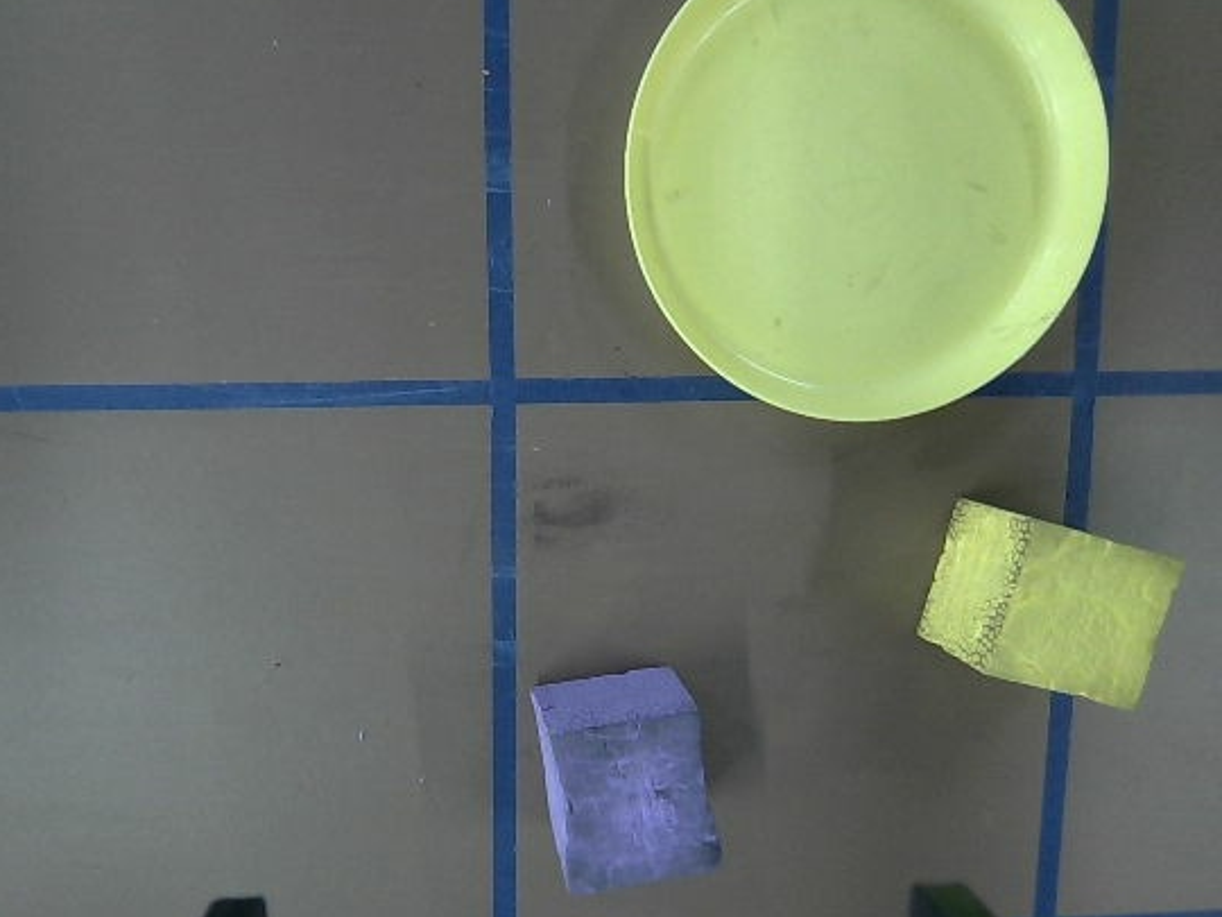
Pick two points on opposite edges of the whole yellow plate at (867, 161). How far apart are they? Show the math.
Actual span ≈ 18.0 cm
Opposite edges: (627, 201), (1103, 201)
Apparent span = 1103 - 627 = 476 px
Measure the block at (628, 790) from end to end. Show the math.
Actual span ≈ 7.8 cm
Opposite edges: (609, 676), (644, 882)
Apparent span = √((644 - 609)² + (882 - 676)²) = 209 px
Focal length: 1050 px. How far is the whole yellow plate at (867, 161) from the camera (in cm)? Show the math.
Distance = focal length × actual span / apparent span = 1050 × 18.0 / 476 = 39.7 cm
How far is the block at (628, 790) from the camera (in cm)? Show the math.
Distance = focal length × actual span / apparent span = 1050 × 7.8 / 209 = 39.2 cm
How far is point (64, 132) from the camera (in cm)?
38.8
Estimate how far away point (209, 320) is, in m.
0.401
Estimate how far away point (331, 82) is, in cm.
39.0
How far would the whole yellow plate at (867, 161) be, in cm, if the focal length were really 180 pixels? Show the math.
Distance = focal length × actual span / apparent span = 180 × 18.0 / 476 = 6.8 cm
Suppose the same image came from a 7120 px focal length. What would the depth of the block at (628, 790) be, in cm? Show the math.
Distance = focal length × actual span / apparent span = 7120 × 7.8 / 209 = 265.7 cm
